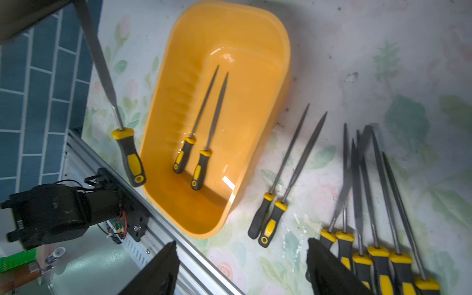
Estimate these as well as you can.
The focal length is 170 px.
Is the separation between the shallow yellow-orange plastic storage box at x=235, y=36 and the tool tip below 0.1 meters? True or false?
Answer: False.
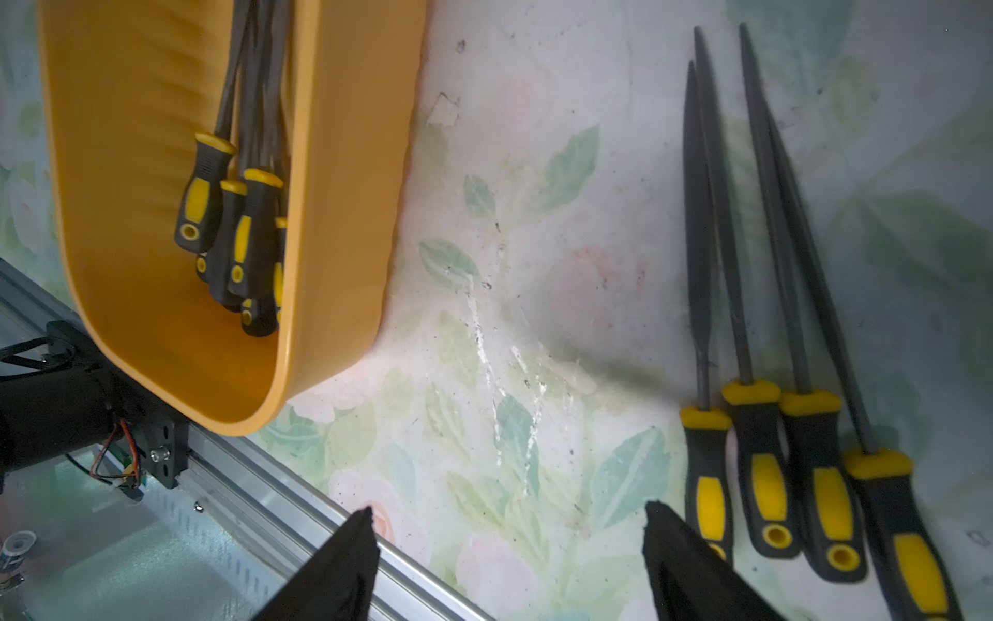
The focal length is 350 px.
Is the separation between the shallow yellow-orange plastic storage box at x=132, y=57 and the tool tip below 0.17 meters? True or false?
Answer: False.
